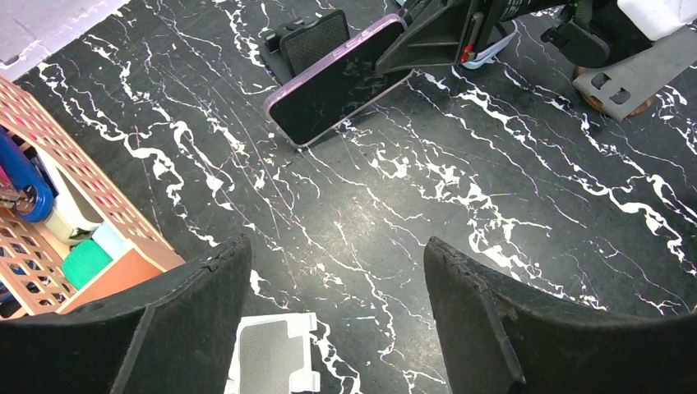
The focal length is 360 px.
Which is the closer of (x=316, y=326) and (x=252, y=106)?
(x=316, y=326)

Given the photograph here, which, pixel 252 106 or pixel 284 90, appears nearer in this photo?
pixel 284 90

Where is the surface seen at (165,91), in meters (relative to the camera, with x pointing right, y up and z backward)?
(-0.201, 0.125, -0.403)

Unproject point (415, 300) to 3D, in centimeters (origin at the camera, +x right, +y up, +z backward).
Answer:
(7.3, -10.0, -35.3)

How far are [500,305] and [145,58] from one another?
0.467 metres

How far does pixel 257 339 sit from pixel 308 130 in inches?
7.85

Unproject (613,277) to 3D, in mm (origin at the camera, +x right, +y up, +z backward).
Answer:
(283, -80, -365)

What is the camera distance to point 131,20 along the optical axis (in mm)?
426

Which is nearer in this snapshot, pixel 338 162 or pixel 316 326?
pixel 316 326

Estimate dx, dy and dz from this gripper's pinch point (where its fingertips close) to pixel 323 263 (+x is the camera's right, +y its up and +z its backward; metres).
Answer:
(-0.016, -0.046, -0.210)

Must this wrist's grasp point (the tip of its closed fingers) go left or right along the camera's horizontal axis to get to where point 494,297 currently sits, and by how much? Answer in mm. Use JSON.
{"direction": "right", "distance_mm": 38}

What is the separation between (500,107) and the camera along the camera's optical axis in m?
0.411

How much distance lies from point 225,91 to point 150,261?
21.7cm

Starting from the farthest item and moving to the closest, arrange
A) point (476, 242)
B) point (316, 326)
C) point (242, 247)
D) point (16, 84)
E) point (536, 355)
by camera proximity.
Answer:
point (16, 84) → point (476, 242) → point (316, 326) → point (242, 247) → point (536, 355)

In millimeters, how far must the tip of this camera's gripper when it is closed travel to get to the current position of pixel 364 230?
222

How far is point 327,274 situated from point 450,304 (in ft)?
0.825

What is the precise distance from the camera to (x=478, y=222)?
0.376 metres

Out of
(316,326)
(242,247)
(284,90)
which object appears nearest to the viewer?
(242,247)

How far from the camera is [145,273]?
11.08 inches

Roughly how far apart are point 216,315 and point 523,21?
502mm

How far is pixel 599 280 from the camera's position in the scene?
14.33 inches

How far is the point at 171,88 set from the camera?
0.404 metres

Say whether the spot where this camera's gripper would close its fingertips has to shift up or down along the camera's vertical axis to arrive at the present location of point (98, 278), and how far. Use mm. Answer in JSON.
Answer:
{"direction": "down", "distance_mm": 41}

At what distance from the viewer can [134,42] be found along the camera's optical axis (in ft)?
1.371

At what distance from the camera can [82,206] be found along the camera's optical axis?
0.326m

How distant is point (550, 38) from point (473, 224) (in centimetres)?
19.6

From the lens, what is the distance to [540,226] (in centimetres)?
37.7
